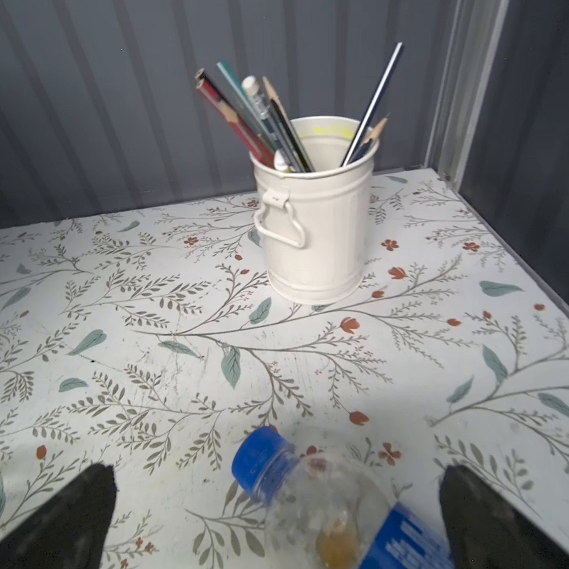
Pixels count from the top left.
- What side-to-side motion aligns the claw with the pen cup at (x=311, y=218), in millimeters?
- right 25 millimeters
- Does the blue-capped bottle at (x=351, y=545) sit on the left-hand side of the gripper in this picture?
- no
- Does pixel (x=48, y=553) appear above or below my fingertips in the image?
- below
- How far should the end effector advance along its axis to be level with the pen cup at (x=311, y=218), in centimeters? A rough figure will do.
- about 17 centimeters
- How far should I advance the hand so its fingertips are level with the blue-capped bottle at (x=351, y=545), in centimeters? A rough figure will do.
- about 4 centimeters
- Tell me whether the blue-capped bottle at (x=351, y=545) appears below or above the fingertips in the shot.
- below
